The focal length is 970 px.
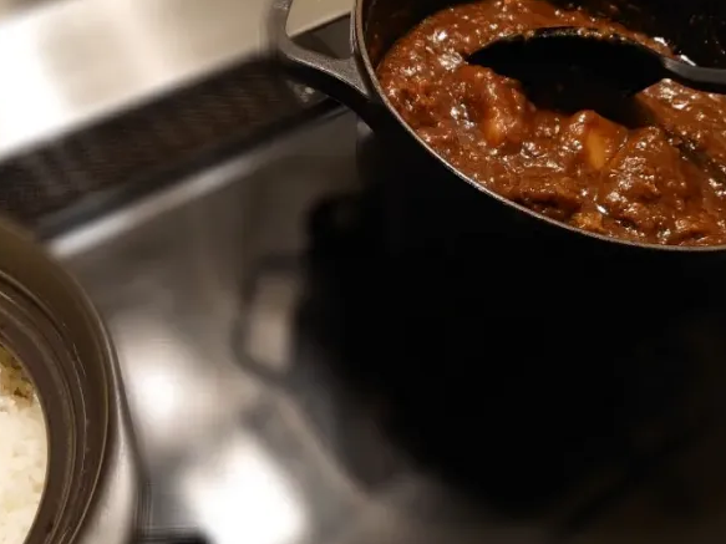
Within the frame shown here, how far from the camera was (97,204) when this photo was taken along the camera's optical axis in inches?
27.2

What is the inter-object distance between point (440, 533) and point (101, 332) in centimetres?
26

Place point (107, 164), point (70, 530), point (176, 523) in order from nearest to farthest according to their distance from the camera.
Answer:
point (70, 530) < point (176, 523) < point (107, 164)

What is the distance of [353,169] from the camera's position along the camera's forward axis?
2.45 ft

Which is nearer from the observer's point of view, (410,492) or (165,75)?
(410,492)

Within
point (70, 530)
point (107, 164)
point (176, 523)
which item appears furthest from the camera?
point (107, 164)

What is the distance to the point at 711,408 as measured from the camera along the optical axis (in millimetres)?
694

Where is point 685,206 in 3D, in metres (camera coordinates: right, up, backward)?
(0.19, 0.04, -0.60)

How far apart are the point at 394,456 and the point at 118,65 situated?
0.38 meters

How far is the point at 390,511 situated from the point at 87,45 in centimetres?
44

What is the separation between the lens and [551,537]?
624 millimetres

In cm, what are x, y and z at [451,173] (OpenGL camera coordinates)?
(4, 5, -50)

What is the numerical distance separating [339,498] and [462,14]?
0.33m

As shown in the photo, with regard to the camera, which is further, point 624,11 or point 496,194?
point 624,11

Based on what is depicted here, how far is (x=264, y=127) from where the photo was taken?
754 mm

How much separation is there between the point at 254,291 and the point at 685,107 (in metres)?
0.32

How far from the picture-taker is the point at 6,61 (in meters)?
0.74

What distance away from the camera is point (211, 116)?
759mm

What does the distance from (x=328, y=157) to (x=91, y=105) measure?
0.63 ft

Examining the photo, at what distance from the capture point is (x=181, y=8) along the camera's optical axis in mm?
804

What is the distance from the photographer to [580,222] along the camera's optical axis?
575 mm

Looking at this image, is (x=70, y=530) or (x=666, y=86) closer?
(x=70, y=530)

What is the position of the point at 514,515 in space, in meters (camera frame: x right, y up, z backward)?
(0.09, -0.15, -0.63)
